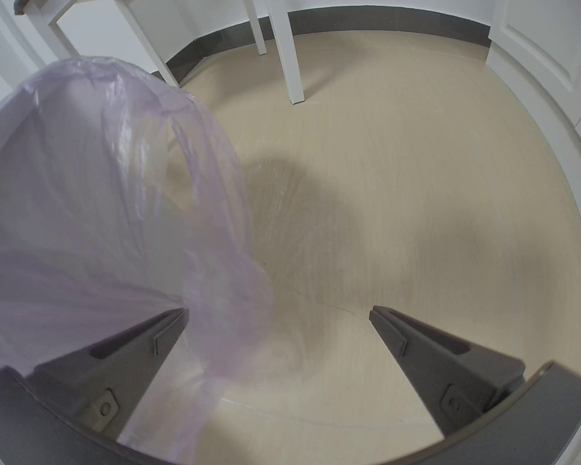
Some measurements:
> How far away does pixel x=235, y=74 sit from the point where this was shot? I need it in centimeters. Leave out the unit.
45.9
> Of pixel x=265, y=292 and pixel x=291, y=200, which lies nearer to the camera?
pixel x=265, y=292
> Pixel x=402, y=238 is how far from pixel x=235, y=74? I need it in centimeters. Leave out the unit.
60.1
